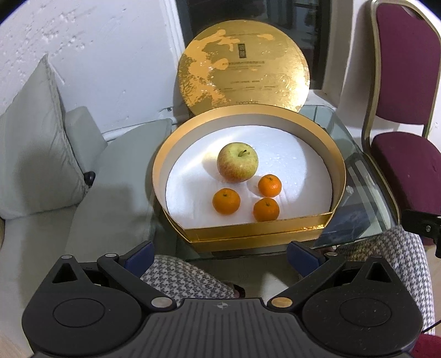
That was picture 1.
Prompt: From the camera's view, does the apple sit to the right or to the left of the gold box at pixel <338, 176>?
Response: left

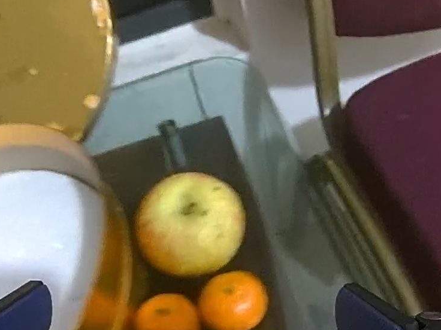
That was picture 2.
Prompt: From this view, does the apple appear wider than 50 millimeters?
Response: yes

